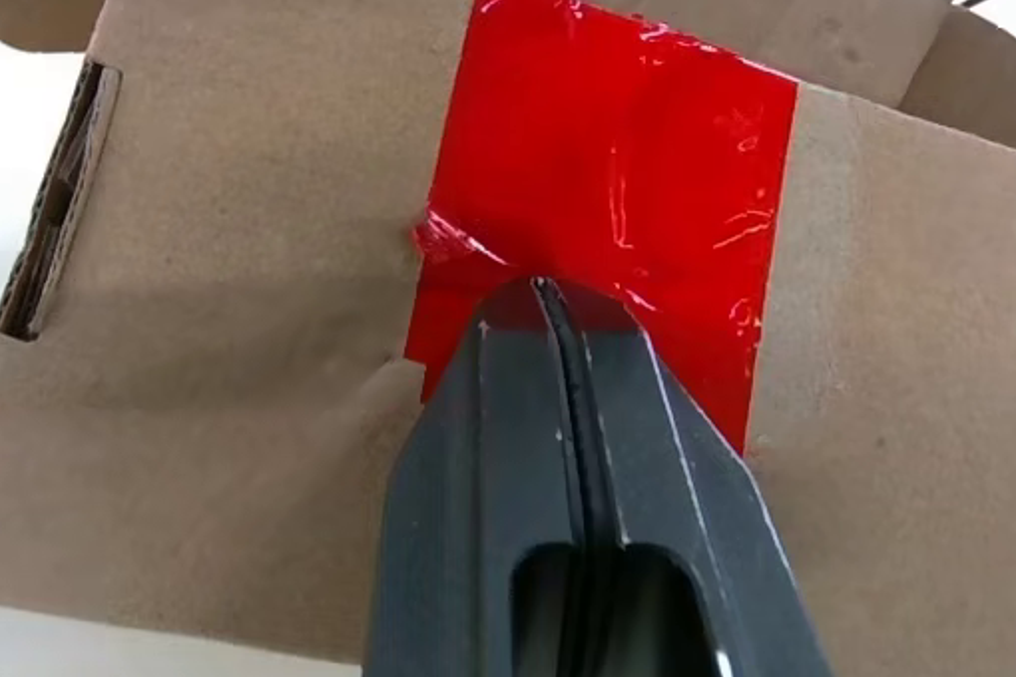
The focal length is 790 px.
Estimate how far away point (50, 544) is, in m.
0.08
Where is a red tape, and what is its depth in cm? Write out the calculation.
Location: (614, 150)
Edges: (434, 176), (774, 232)
Apparent size = √((774 - 434)² + (232 - 176)²) = 345 px
Physical size ≈ 4.8 cm
Distance = focal length × physical size / apparent size = 790 × 4.8 / 345 = 11.0 cm
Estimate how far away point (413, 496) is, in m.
0.06
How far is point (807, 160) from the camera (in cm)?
11.2
